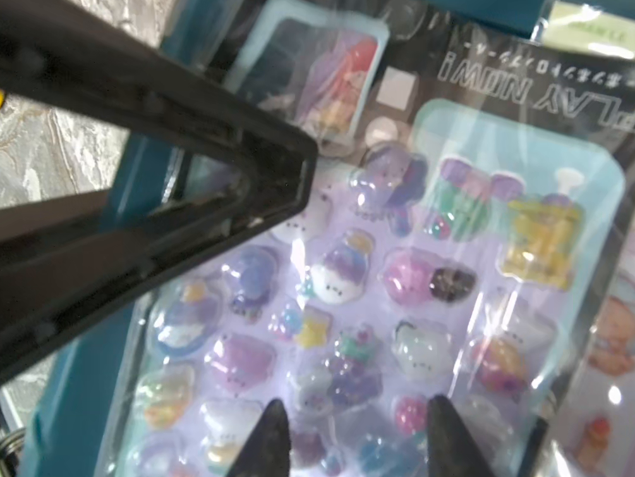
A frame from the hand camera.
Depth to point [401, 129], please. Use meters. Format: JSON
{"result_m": 0.089}
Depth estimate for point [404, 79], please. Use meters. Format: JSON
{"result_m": 0.086}
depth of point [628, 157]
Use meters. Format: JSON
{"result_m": 0.082}
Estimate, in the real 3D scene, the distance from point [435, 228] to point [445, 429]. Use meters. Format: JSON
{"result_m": 0.039}
